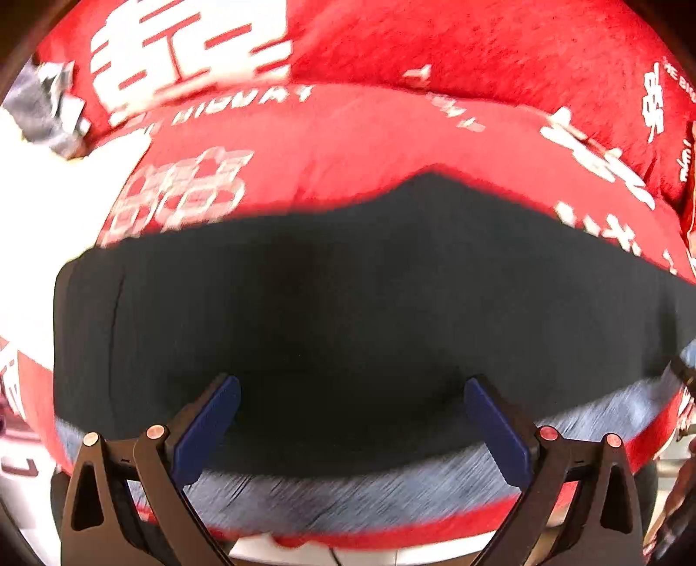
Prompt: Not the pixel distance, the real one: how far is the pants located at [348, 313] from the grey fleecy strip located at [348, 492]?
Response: 9.2 cm

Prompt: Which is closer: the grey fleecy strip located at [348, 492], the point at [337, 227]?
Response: the grey fleecy strip located at [348, 492]

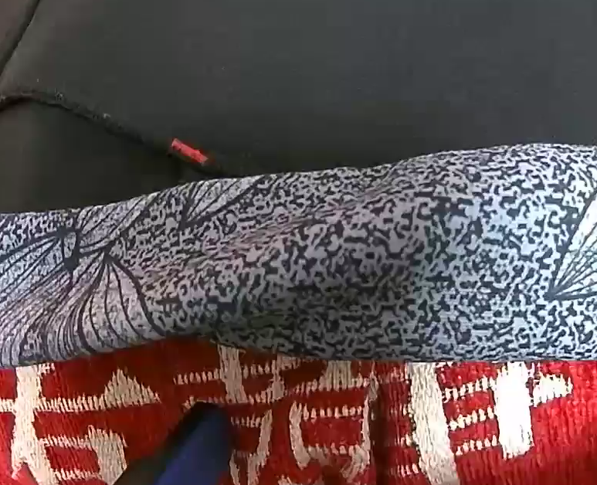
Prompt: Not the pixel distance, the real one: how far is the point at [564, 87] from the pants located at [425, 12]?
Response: 4.3 cm

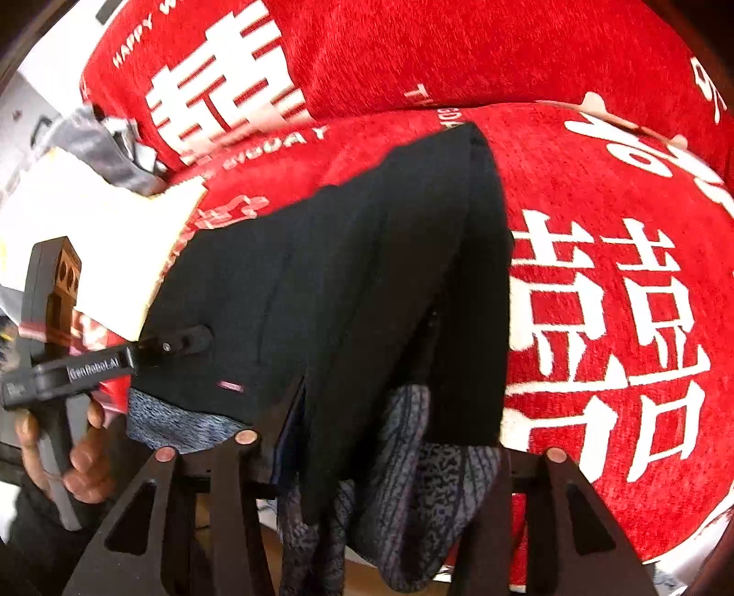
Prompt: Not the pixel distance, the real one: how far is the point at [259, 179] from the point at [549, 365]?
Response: 42.0 cm

